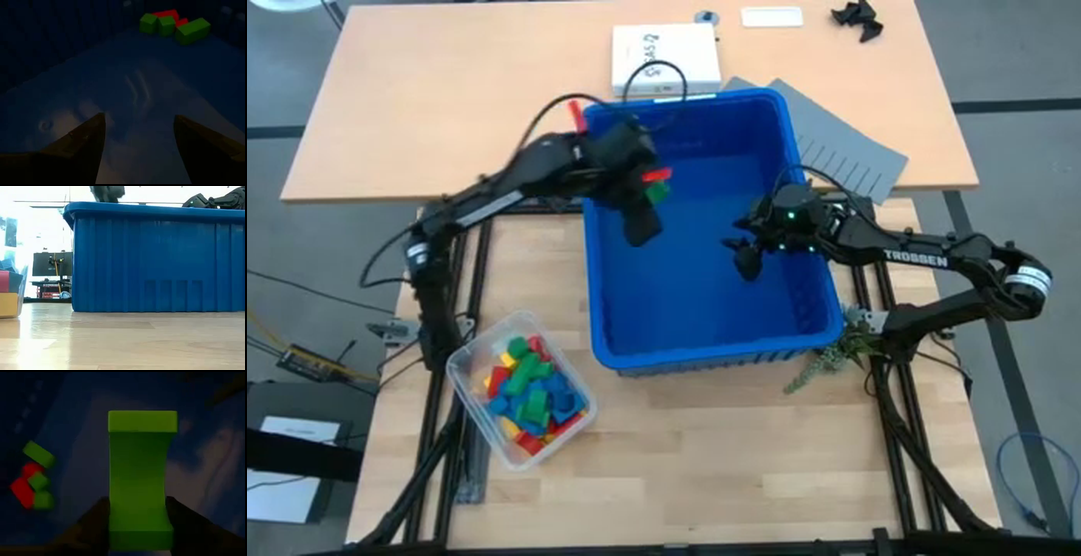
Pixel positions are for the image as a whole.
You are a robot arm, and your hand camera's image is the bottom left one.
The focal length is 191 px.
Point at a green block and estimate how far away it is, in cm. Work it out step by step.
Pixel: (142, 478)
Edges: (142, 410), (142, 550)
Size in pixels = 550 − 410 = 140 px
Actual size ≈ 6.4 cm
Distance = focal length × actual size / size in pixels = 191 × 6.4 / 140 = 8.7 cm
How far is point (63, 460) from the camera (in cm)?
40.0
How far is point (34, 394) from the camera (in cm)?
37.0
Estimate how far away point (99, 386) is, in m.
0.428
